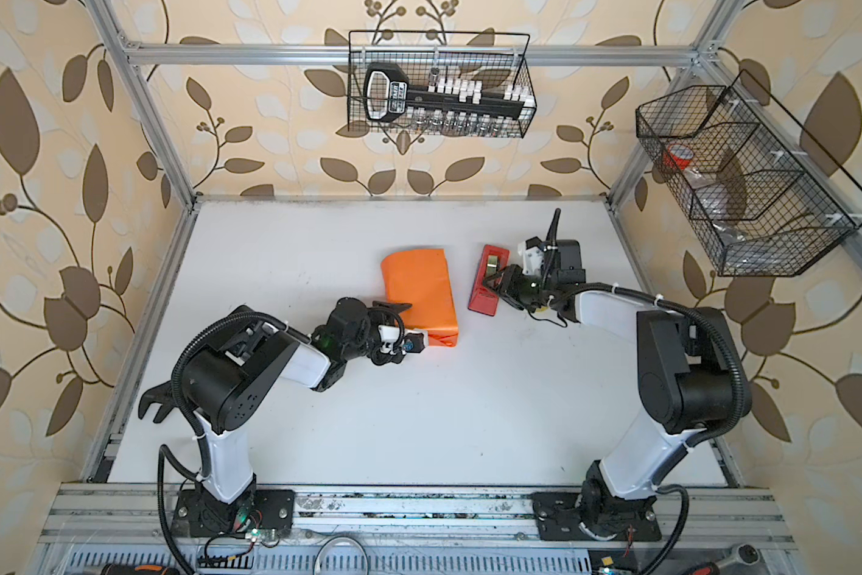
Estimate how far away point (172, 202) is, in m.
1.208
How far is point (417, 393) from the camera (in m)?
0.893
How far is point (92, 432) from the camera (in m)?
0.880
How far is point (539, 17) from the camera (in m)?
0.887
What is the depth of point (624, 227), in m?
1.221
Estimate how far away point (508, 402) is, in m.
0.905
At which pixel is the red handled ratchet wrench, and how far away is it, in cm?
(747, 553), 70.8 cm
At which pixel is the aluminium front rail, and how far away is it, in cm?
(75, 516), 76.8 cm
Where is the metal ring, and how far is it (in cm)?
(318, 554), 67.8 cm
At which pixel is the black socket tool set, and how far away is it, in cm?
(389, 96), 85.8 cm
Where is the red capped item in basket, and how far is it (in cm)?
(676, 154), 89.3 cm
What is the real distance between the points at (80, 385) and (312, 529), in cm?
50.4
